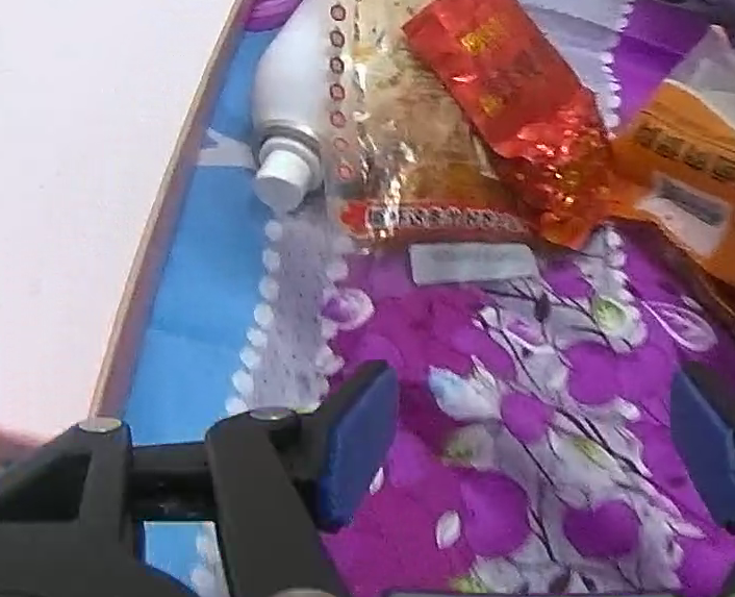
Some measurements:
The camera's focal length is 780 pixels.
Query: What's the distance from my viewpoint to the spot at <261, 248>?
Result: 26.1 cm
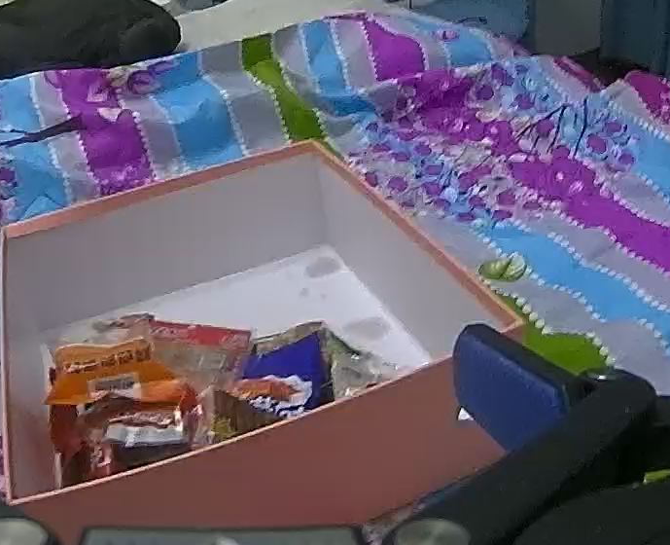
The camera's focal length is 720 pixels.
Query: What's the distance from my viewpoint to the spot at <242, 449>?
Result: 36.9 cm
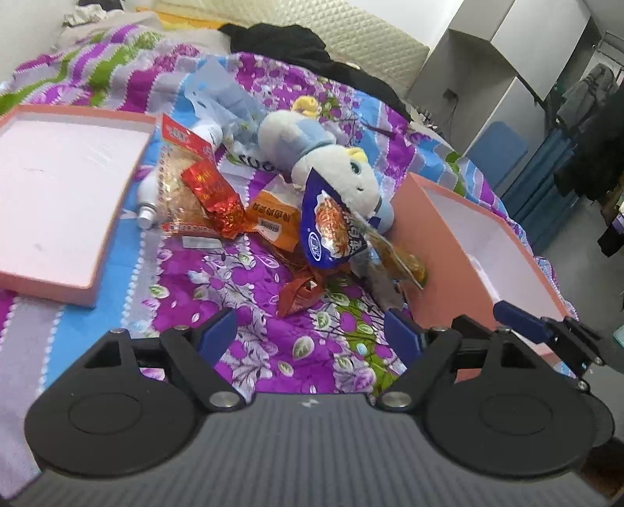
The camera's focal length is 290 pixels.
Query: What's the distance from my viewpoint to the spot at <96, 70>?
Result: 42.0 cm
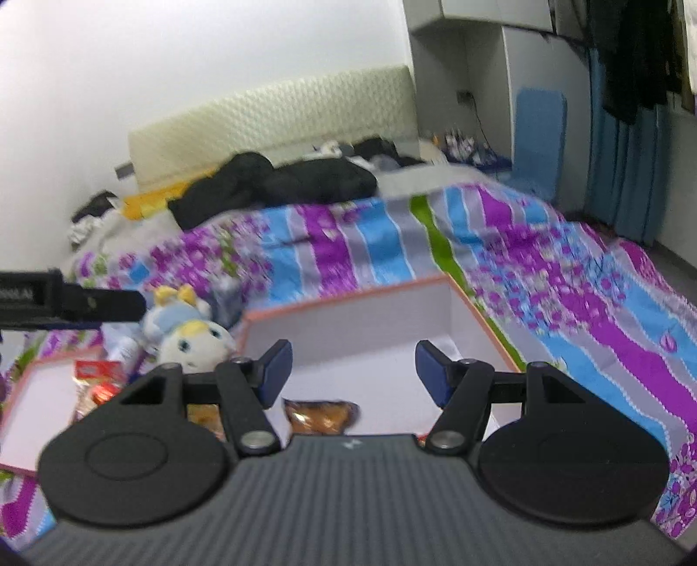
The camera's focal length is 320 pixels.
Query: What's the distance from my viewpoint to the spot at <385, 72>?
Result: 168.0 cm
